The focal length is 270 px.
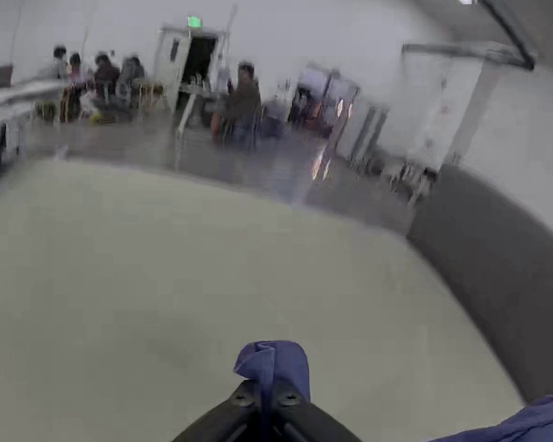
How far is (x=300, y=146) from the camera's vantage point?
21.632 feet

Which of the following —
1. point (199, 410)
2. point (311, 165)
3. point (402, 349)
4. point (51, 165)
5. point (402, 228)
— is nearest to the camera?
point (199, 410)

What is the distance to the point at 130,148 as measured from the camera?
2.86 metres

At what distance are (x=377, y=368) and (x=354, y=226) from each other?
84.0 centimetres

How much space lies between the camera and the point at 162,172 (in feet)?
3.63

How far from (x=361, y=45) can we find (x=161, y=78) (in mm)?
5069

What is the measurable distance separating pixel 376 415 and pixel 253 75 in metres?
4.11

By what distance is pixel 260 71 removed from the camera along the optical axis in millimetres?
5977

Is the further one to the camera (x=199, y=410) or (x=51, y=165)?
(x=51, y=165)

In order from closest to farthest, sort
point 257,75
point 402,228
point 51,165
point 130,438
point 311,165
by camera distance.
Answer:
point 130,438, point 51,165, point 402,228, point 311,165, point 257,75

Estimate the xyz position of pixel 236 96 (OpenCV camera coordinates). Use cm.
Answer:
(-53.5, -177.9, 351.5)

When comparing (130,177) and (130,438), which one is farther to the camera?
(130,177)

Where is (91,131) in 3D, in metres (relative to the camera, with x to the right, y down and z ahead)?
(-2.625, -1.416, 3.137)

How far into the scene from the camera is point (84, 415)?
0.808 ft

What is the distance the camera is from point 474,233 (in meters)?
0.97

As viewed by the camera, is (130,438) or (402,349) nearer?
(130,438)

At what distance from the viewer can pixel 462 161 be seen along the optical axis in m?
6.57

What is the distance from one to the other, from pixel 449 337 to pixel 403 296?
22.7cm

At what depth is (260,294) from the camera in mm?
632

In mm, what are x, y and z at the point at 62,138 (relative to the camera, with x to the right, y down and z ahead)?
(-2748, -1227, 2658)

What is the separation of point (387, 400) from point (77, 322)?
2.169ft

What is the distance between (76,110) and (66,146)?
1.72 m

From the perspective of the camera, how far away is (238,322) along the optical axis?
53.1cm
